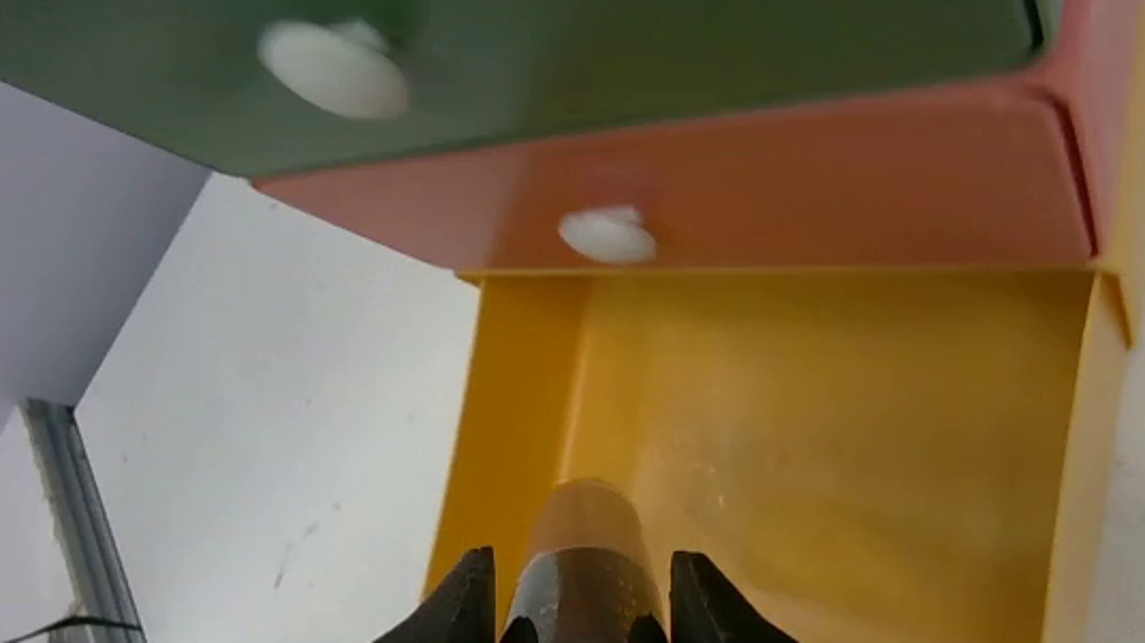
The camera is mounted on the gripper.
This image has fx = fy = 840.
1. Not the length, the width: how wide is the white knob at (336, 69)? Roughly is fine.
Around 2 cm
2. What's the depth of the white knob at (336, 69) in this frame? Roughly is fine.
Around 13 cm
